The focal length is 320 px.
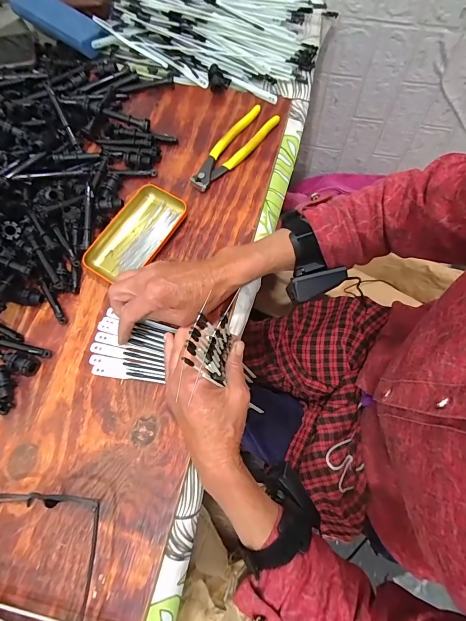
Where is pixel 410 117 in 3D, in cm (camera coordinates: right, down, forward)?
(42.5, -46.3, 77.8)

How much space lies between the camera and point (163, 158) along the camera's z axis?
0.489 meters

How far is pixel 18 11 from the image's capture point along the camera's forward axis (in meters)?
0.570

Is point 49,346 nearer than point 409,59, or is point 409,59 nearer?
point 49,346

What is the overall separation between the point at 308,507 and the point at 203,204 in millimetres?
398

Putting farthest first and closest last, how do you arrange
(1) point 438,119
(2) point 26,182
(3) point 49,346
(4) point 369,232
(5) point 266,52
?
(1) point 438,119
(5) point 266,52
(2) point 26,182
(3) point 49,346
(4) point 369,232

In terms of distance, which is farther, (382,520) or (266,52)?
(266,52)

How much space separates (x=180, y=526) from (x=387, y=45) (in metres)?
0.894

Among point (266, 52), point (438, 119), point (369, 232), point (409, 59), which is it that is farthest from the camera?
point (438, 119)

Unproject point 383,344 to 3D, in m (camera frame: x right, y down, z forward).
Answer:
(0.219, 0.050, 0.472)

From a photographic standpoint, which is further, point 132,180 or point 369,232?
point 132,180

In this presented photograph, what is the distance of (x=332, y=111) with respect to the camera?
0.809 meters

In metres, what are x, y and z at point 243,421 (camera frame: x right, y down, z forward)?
(0.010, 0.109, 0.318)

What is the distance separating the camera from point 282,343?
0.575 m

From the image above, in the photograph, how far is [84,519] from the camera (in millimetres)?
338

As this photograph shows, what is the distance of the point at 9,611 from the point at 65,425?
16.9 centimetres

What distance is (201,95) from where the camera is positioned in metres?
0.524

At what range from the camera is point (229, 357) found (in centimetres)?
34.9

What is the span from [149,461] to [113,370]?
110 mm

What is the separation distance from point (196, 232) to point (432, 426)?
340mm

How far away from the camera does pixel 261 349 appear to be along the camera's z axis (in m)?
0.603

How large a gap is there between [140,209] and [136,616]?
0.457m

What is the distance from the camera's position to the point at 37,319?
41.7cm
